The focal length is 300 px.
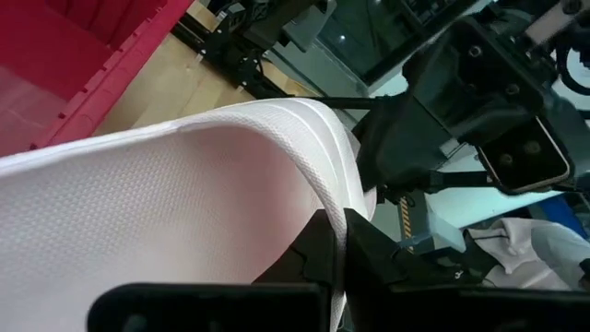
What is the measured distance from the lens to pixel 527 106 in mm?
147

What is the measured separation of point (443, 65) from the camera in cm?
15.5

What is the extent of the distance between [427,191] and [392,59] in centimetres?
337.9

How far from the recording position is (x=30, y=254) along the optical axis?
11.8 cm

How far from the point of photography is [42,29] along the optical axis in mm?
430

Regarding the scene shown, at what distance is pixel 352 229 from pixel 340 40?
13.761 feet

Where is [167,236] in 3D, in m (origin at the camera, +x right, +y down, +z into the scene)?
(-0.062, 0.032, 0.142)

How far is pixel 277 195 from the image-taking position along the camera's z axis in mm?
138

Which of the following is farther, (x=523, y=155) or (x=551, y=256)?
(x=551, y=256)

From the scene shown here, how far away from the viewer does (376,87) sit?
3915mm

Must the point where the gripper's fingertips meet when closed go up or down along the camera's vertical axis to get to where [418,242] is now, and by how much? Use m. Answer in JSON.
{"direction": "down", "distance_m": 0.311}

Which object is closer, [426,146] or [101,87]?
[426,146]

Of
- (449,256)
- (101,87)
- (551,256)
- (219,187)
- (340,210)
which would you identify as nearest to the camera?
(340,210)

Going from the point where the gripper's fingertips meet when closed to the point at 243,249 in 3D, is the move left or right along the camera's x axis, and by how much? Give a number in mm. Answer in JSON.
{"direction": "left", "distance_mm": 37}

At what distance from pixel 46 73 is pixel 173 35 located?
0.284 metres

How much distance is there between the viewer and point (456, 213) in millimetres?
3138

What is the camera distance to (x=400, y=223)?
2586mm

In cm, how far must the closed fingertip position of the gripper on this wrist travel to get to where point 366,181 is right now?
5.7

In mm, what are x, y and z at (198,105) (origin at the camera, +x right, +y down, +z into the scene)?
(-196, -126, 590)

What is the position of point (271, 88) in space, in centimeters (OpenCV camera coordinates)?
(-6.6, -20.5, 75.4)

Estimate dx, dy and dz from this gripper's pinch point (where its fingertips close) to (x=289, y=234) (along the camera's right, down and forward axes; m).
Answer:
(-0.014, 0.012, 0.031)

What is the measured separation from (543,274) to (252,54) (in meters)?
1.328

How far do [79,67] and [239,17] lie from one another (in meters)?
0.316

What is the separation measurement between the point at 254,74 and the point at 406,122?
615 mm

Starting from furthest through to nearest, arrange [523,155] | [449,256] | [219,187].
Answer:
[449,256] → [523,155] → [219,187]

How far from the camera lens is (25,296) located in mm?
121
